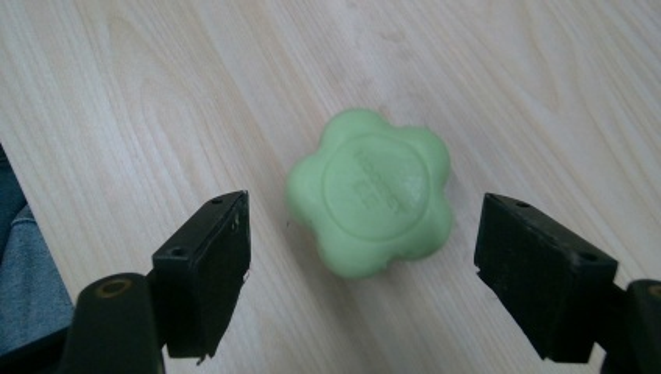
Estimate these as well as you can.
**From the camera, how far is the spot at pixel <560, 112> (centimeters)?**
The depth is 16.5 centimeters.

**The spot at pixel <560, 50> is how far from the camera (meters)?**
That's 0.170 meters.

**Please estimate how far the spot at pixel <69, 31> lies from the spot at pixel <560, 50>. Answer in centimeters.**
They're about 24.2 centimeters apart.

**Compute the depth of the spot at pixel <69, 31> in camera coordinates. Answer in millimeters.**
Looks like 162 millimeters.

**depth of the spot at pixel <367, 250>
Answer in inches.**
Roughly 4.7 inches.

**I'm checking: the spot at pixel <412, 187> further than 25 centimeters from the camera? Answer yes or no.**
No

